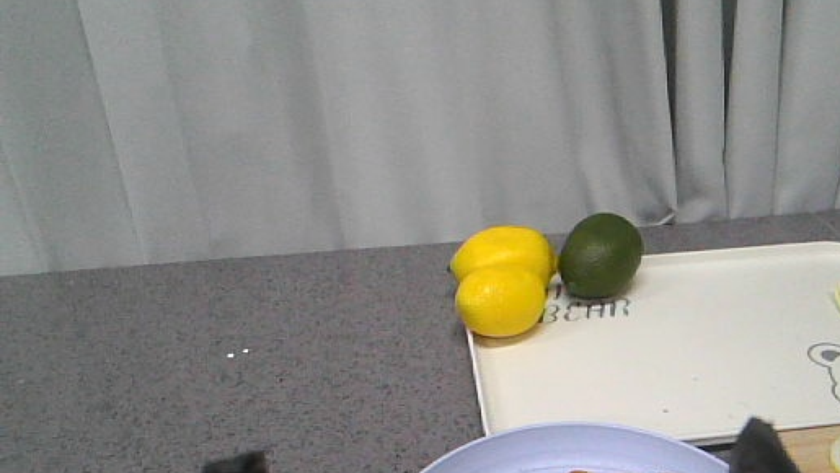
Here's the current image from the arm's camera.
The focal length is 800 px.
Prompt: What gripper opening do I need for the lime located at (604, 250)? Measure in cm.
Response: 6.3cm

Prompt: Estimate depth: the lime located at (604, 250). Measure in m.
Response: 0.656m

